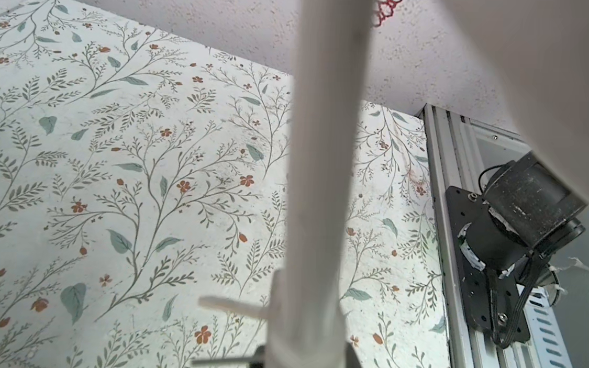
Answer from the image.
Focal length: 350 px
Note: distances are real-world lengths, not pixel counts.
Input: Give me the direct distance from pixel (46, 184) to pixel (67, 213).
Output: Roughly 0.046 m.
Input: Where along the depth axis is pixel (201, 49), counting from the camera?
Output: Pixel (201, 49) sits about 0.597 m away.
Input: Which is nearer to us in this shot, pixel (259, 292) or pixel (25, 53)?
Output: The closer one is pixel (259, 292).
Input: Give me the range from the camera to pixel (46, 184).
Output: Looks like 0.383 m.
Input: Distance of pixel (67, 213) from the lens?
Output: Roughly 0.367 m.
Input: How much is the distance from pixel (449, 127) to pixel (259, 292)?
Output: My estimate is 0.453 m.
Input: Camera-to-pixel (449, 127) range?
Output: About 0.617 m.
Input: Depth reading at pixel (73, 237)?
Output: Somewhere near 0.353 m.
